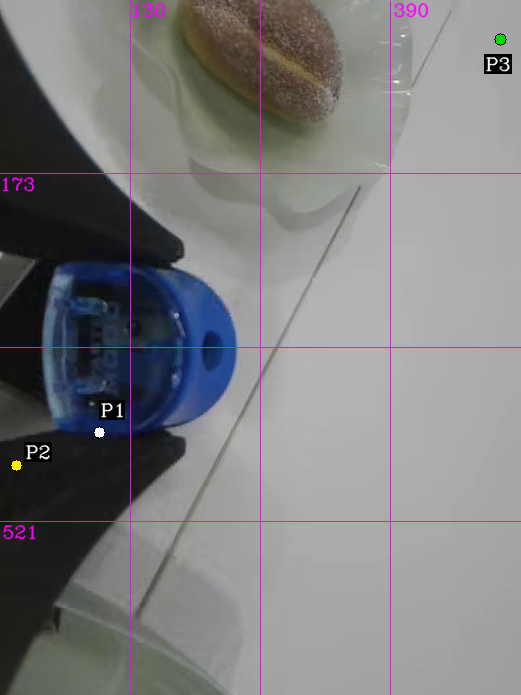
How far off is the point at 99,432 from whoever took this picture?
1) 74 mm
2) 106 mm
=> 2
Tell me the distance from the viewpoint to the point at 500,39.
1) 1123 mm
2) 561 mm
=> 2
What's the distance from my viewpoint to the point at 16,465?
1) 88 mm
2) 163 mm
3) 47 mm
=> 1
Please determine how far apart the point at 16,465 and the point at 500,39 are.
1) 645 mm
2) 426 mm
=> 1
